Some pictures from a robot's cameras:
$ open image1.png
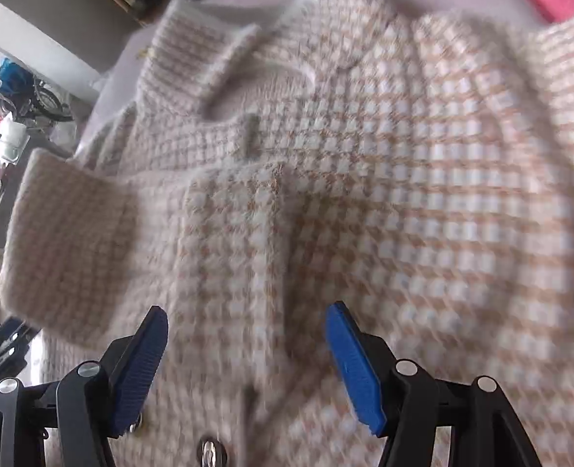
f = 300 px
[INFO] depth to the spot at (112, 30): 1.114 meters
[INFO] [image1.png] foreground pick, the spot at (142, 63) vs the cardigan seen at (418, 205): the cardigan seen at (418, 205)
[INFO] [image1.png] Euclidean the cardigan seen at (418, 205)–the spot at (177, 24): 0.288 meters
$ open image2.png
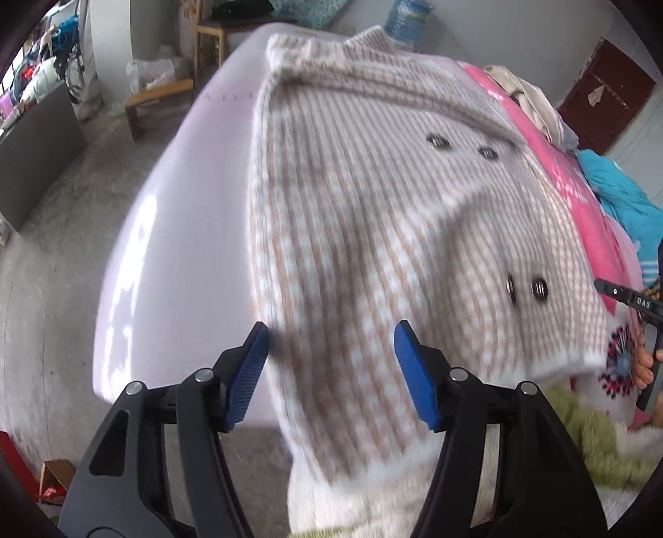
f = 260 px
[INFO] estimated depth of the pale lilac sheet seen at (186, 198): 0.151 meters
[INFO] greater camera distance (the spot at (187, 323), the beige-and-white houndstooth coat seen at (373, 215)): the beige-and-white houndstooth coat seen at (373, 215)
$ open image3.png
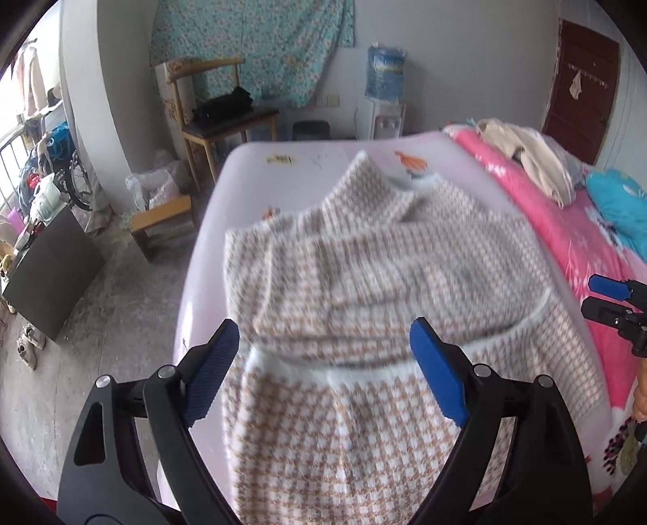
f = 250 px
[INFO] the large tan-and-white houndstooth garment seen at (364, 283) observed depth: 0.256 meters
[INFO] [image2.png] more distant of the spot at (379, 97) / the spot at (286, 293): the spot at (379, 97)
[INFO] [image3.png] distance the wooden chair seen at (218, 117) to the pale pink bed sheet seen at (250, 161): 0.700 meters
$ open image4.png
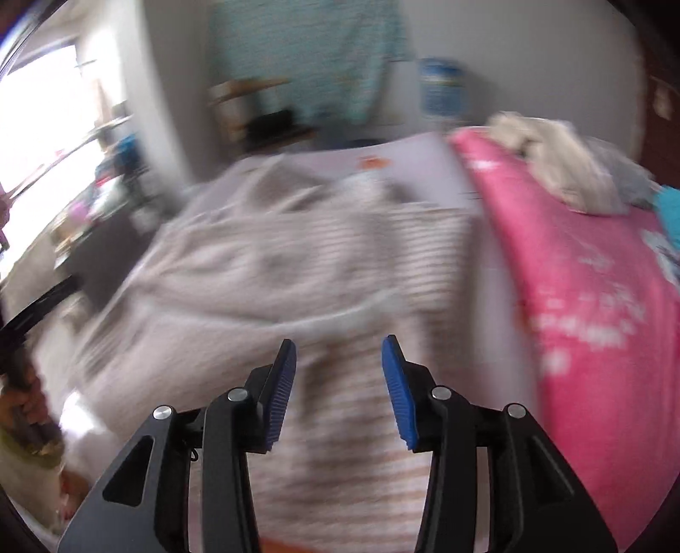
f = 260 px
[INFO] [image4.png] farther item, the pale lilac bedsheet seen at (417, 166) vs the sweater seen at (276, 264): the pale lilac bedsheet
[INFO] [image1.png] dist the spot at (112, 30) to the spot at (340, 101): 1.635 meters
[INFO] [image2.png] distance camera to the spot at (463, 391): 0.065 meters
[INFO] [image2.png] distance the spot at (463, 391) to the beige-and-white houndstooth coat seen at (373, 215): 0.124 meters
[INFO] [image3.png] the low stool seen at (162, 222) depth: 0.837 meters
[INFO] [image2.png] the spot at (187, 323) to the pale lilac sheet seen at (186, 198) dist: 0.086 meters
